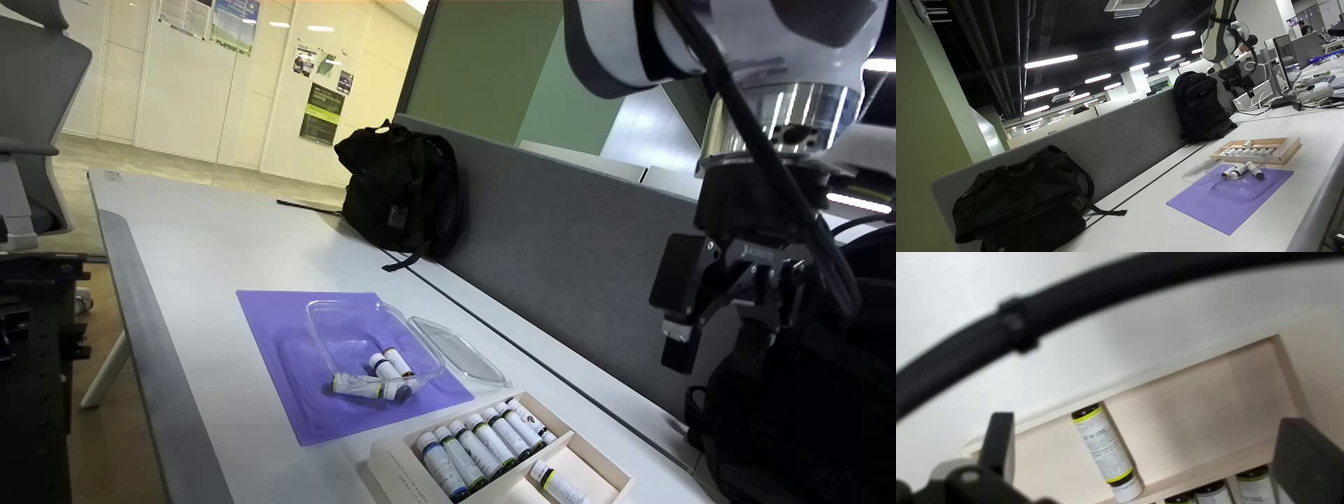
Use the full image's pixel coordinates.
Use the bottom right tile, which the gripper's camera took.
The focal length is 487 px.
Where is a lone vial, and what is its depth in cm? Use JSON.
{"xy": [1105, 449], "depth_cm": 36.9}
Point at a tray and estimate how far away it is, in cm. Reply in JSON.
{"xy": [1219, 393], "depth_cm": 37.7}
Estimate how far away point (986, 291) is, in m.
0.390
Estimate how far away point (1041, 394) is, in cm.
39.4
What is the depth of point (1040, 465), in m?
0.396
